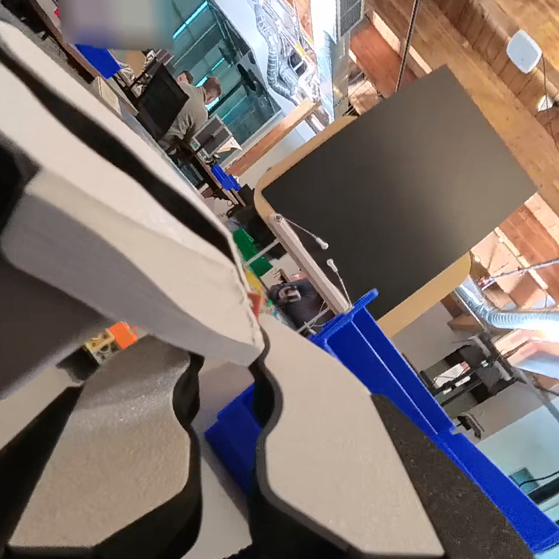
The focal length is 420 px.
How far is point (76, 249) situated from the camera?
0.063 m

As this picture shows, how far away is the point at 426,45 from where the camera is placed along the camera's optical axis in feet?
15.884

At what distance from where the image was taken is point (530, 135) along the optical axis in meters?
4.601

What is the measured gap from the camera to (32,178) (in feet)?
0.189

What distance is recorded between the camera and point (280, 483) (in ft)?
0.228

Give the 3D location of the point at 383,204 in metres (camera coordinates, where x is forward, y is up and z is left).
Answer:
(0.754, 0.111, -0.162)

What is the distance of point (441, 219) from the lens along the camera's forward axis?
2.516ft

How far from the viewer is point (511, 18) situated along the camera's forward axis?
3495mm

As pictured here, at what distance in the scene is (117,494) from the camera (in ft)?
0.207

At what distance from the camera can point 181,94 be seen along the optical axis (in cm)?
396.1

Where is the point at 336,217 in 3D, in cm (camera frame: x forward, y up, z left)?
(73.5, 9.0, -8.5)
